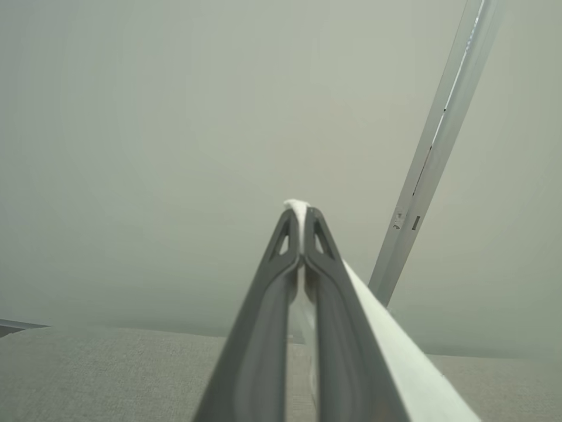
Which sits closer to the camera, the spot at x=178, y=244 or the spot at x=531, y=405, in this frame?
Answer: the spot at x=531, y=405
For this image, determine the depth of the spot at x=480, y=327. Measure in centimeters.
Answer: approx. 77.7 cm
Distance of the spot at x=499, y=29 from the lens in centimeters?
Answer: approx. 48.7 cm
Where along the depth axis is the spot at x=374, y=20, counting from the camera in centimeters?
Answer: approx. 48.3 cm
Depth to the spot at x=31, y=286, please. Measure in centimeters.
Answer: approx. 68.2 cm
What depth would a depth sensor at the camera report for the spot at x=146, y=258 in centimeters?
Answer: approx. 65.9 cm
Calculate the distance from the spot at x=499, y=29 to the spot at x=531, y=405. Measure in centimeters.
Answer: approx. 62.7 cm
